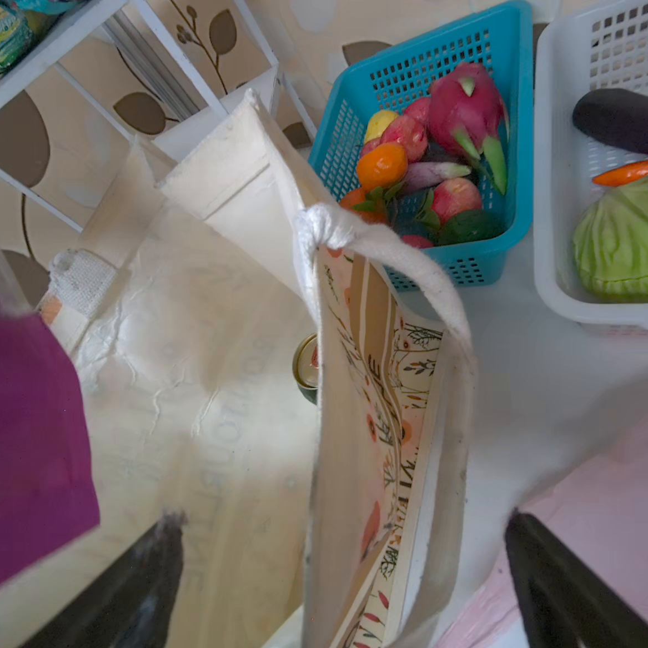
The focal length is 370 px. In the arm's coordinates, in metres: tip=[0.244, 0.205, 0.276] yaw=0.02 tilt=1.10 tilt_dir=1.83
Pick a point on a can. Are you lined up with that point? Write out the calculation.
Can: at (305, 362)
Spot straight below the gripper: (443, 559)
Offset right in the picture ~ -0.110 m
Offset up in the picture ~ 0.145 m
Picture right, in the arm's axes = (cos(yaw), sin(yaw)) = (cos(0.02), sin(0.02)) = (1.000, 0.020)
Picture up, in the arm's axes = (-sin(yaw), cos(yaw)) = (-0.020, 1.000)
Move = offset right * picture right + offset up * picture up = -0.110 * (1.000, 0.020) + 0.145 * (-0.020, 1.000) = (-0.113, 0.143) m
New position = tip + move = (0.244, 0.205) + (-0.113, 0.143) = (0.131, 0.348) m
Length of the move = sqrt((-0.113)**2 + 0.143**2) = 0.182 m
Lined up (within 0.02 m)? 0.182 >= 0.02, so no
